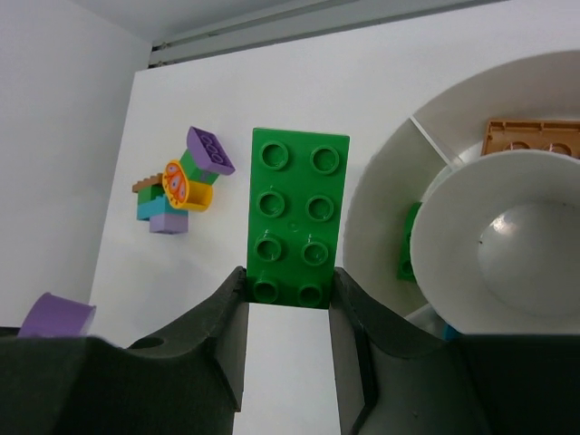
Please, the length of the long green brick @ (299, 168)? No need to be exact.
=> Measured along its longest side, the long green brick @ (299, 168) is about 6 cm.
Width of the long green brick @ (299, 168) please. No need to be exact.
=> The long green brick @ (299, 168) is roughly 3 cm across.
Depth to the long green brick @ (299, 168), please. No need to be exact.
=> Judging by eye, the long green brick @ (299, 168) is 12 cm from the camera.
